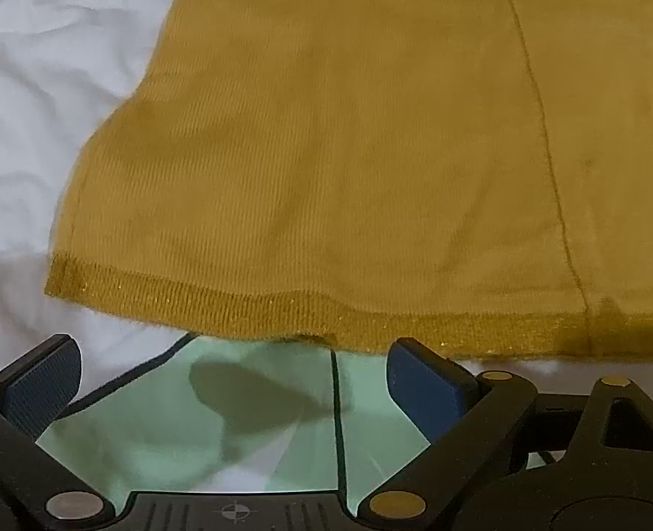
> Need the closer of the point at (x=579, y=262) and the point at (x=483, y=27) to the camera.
The point at (x=579, y=262).
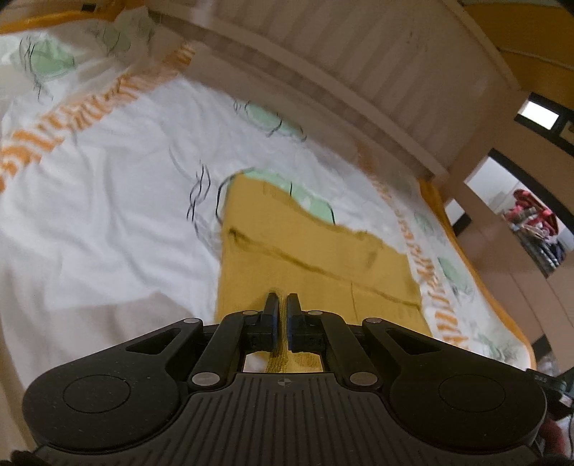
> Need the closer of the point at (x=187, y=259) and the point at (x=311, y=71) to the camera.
The point at (x=187, y=259).
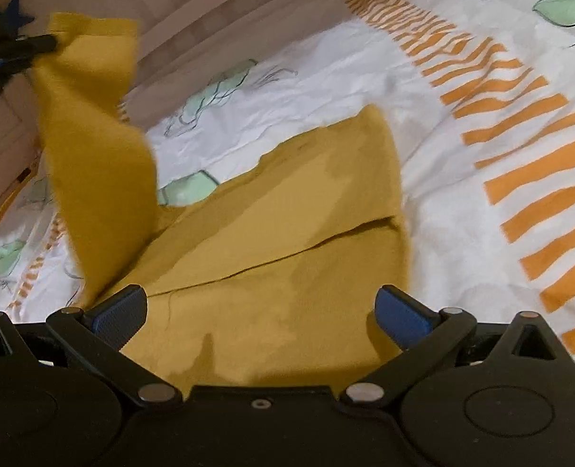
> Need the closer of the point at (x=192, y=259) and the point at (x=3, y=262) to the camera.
The point at (x=192, y=259).
